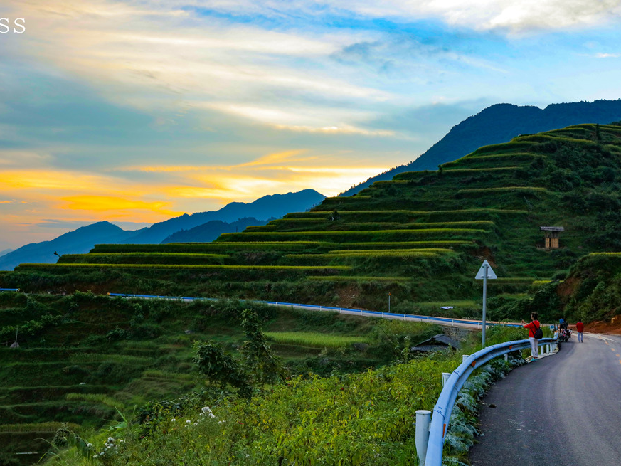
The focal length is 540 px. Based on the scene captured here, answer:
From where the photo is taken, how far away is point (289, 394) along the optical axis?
12987mm

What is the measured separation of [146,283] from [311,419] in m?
58.1

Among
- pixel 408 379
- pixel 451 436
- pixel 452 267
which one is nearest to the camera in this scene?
pixel 451 436

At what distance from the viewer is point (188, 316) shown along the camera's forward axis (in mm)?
52227

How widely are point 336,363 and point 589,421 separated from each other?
28103 mm

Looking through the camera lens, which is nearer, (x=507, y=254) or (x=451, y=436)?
(x=451, y=436)

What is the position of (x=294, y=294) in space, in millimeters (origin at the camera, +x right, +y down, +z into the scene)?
(-1691, 6603, 58235)

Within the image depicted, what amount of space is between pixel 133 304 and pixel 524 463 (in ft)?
166

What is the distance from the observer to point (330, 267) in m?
61.0

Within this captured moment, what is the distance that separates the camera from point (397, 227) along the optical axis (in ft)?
255

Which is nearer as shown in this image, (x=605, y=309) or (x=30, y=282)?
(x=605, y=309)

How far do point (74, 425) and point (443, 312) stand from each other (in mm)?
32369

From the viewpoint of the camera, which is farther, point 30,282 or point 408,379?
point 30,282

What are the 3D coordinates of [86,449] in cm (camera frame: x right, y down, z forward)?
(-432, 419, 1039)

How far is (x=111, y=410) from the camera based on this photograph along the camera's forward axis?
35.4m

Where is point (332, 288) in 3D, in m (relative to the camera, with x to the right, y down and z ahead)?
(2.32, 5.86, 57.06)

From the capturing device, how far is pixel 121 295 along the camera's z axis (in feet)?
191

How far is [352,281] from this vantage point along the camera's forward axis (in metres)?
56.9

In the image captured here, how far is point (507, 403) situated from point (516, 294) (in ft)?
163

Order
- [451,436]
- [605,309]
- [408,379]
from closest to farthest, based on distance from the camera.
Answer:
[451,436] → [408,379] → [605,309]

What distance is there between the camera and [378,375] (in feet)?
46.0

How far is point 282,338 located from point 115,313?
65.0ft

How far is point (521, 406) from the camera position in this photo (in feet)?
35.9
